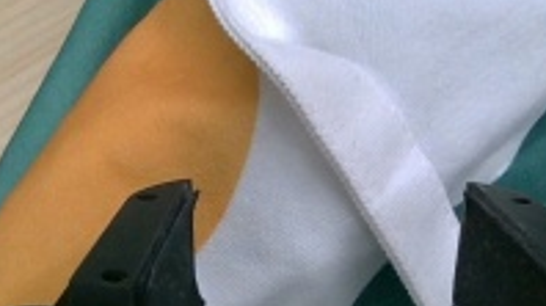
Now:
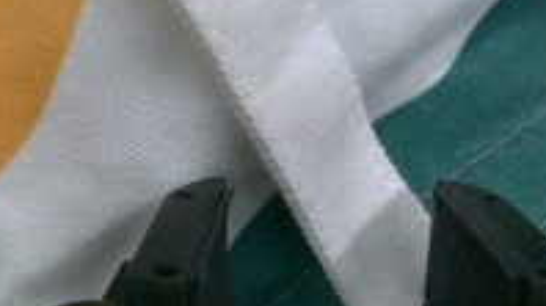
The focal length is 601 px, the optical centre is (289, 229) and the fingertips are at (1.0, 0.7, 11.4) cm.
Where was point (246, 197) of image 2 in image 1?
[366, 270]
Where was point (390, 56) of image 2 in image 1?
[465, 162]
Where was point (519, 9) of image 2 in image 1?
out of view
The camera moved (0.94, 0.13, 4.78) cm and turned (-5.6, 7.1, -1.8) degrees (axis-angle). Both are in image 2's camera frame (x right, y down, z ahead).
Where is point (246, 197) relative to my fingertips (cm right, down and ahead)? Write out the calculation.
In image 1: (366, 270)
Lens distortion: small
Without the rotation = (366, 270) rotated by (5.6, -7.1, 1.8) degrees = (291, 212)
Disparity in x = 291 − 246 = 45 px
Pixels from centre = 291 − 289 = 2 px
Depth = (focal length × move right − pixels from centre × move ahead) ÷ disparity = (601 × 0.94 − 2 × 4.78) ÷ 45 = (564.94 − 9.56) ÷ 45 = 555.38 ÷ 45 = 12.3 cm
Right of the camera = (x − centre x) × depth ÷ focal length = (246 − 289) × 12.3 ÷ 601 = -0.9 cm
Down from the camera = (y − centre y) × depth ÷ focal length = (197 − 229) × 12.3 ÷ 601 = -0.7 cm
From the fingertips = (right, down, depth) − fingertips = (-0.9, -0.7, 12.3) − (1.0, 0.7, 11.4) = (-1.9, -1.4, 0.9) cm
Would the fingertips close on that exact spot? maybe
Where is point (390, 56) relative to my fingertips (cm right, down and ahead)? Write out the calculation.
In image 1: (465, 162)
Lens distortion: small
Without the rotation = (465, 162) rotated by (5.6, -7.1, 1.8) degrees = (391, 109)
Disparity in y = 109 − 56 = 53 px
Pixels from centre = 109 − 229 = -120 px
Depth = (focal length × move down − pixels from centre × move ahead) ÷ disparity = (601 × 0.13 − (-120) × 4.78) ÷ 53 = (78.13 − (-573.6)) ÷ 53 = 651.73 ÷ 53 = 12.3 cm
Right of the camera = (x − centre x) × depth ÷ focal length = (390 − 289) × 12.3 ÷ 601 = 2.1 cm
Down from the camera = (y − centre y) × depth ÷ focal length = (56 − 229) × 12.3 ÷ 601 = -3.5 cm
From the fingertips = (right, down, depth) − fingertips = (2.1, -3.5, 12.3) − (1.0, 0.7, 11.4) = (1.1, -4.2, 0.9) cm
Would the fingertips close on that exact spot? no
